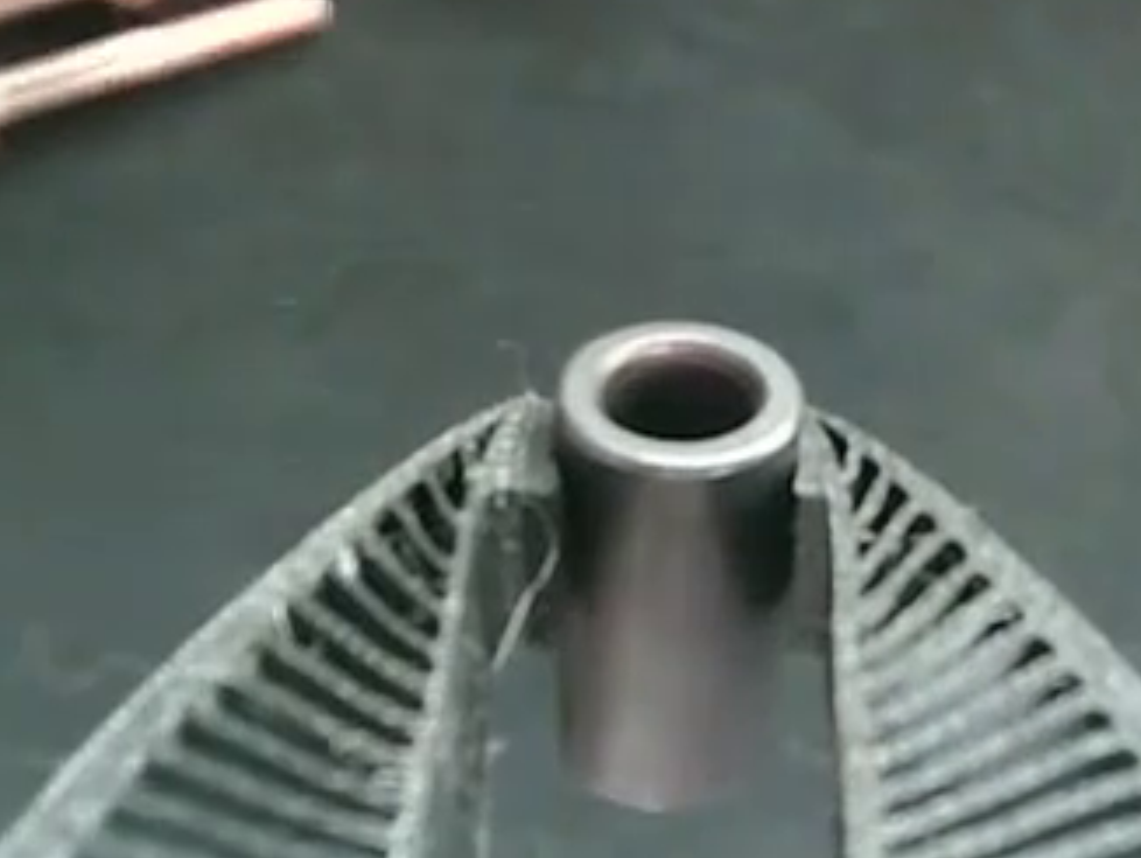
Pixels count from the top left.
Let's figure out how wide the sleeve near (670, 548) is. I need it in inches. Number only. 0.7
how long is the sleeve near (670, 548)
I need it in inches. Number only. 1.7
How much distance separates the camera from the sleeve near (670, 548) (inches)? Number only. 4.8
